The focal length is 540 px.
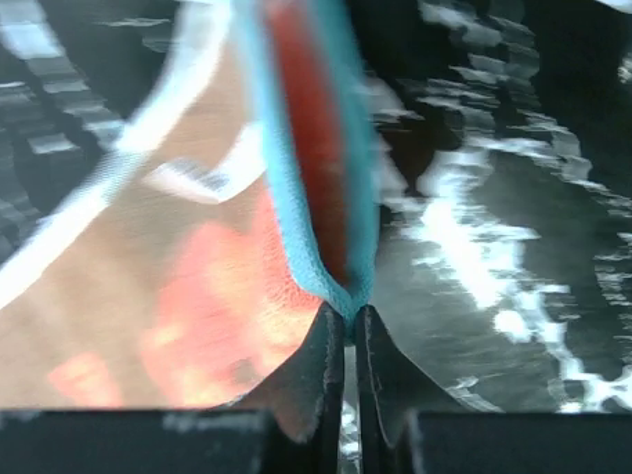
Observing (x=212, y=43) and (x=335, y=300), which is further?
(x=212, y=43)

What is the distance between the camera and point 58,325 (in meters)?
0.35

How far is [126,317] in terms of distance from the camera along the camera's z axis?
12.36 inches

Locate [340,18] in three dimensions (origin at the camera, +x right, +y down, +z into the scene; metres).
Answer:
(0.009, -0.076, 0.188)

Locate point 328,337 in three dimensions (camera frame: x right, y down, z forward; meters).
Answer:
(0.003, 0.022, 0.115)

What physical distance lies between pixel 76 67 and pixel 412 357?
0.653 ft

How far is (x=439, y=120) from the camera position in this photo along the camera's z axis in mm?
190

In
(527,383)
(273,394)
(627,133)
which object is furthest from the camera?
(527,383)

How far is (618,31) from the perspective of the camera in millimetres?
154

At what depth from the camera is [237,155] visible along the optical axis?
23.2 centimetres

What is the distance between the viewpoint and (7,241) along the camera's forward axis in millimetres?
332

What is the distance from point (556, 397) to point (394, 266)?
0.293 feet

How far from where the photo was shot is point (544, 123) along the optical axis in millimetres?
175

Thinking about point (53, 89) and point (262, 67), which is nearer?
point (262, 67)

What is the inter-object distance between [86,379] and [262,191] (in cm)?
21.2

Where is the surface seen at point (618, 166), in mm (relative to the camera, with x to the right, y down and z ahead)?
(100, -23, 171)

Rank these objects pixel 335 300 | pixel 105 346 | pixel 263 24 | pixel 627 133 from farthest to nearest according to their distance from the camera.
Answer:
1. pixel 105 346
2. pixel 263 24
3. pixel 627 133
4. pixel 335 300

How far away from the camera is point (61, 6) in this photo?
0.777 ft

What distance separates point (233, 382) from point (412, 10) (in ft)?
0.69

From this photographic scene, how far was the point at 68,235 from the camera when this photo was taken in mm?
305

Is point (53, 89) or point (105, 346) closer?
point (53, 89)

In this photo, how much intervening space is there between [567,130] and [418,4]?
0.211ft

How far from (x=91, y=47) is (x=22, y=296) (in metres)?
0.18
